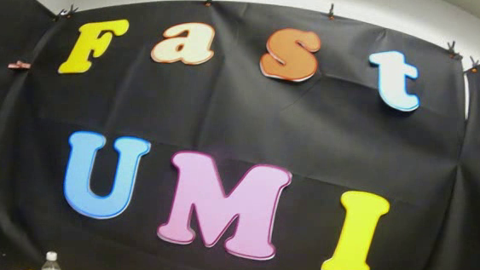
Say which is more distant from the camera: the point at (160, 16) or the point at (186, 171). The point at (160, 16) is more distant.
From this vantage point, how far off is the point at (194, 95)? 91.2 centimeters, roughly.
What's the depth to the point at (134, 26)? 107.0 centimeters or so.
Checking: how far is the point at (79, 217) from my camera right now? I'd estimate 80.6 centimeters.
